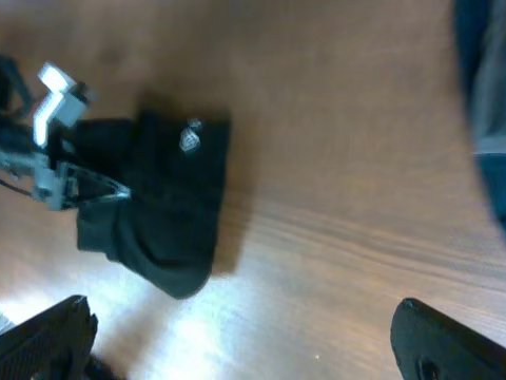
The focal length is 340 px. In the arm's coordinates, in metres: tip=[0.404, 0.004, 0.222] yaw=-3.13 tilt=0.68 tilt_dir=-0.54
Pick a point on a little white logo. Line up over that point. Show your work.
Little white logo: pixel (190, 141)
Spot straight below the gripper: (402, 209)
Error right in the image ≈ -0.224 m
Error up in the image ≈ 0.060 m
Image right, in the arm's axes = (cos(yaw), sin(yaw)) = (cos(-3.13), sin(-3.13)) = (-1.000, -0.012)
Image up, in the arm's axes = (-sin(yaw), cos(yaw)) = (0.012, -1.000)
Move = error right · image right + error up · image up = -0.224 · (-1.000, -0.012) + 0.060 · (0.012, -1.000) = (0.225, -0.057) m
Goal = tip + move = (0.404, 0.004) + (0.225, -0.057) = (0.629, -0.053) m
Distance to move = √(0.225² + (-0.057)²) = 0.232 m
Lined up before the move (within 0.02 m)? 0.232 ≥ 0.02, so no
